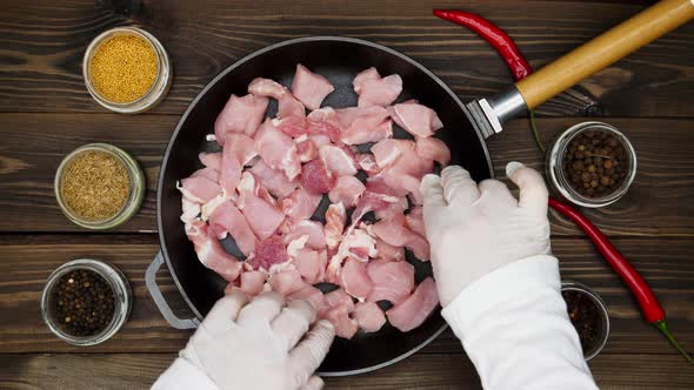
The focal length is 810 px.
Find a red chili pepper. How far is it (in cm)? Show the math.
Position in the image: (492, 39)
Edge pixels: (434, 9), (532, 71)
Span in pixels = sqrt((532 - 434)**2 + (71 - 9)**2) = 116 px
True span ~ 9.6 cm
Distance from the camera = focal length * true span / span in pixels = 810 * 9.6 / 116 = 67.0 cm
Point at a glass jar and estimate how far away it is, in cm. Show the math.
Position in the image: (562, 177)
Edge pixels: (545, 163), (635, 169)
Span in pixels = sqrt((635 - 545)**2 + (169 - 163)**2) = 90 px
True span ~ 7.4 cm
Distance from the camera = focal length * true span / span in pixels = 810 * 7.4 / 90 = 66.6 cm
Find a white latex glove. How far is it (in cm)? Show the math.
Position in the image: (481, 224)
Edge pixels: (432, 254), (546, 187)
Span in pixels = sqrt((546 - 432)**2 + (254 - 187)**2) = 132 px
True span ~ 9.7 cm
Distance from the camera = focal length * true span / span in pixels = 810 * 9.7 / 132 = 59.5 cm
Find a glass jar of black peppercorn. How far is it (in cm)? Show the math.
Position in the image: (592, 165)
Edge pixels: (546, 166), (635, 162)
Span in pixels = sqrt((635 - 546)**2 + (166 - 162)**2) = 89 px
True span ~ 7.2 cm
Distance from the camera = focal length * true span / span in pixels = 810 * 7.2 / 89 = 65.5 cm
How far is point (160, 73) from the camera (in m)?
0.66
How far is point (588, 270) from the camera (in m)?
0.69
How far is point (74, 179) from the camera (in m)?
0.65
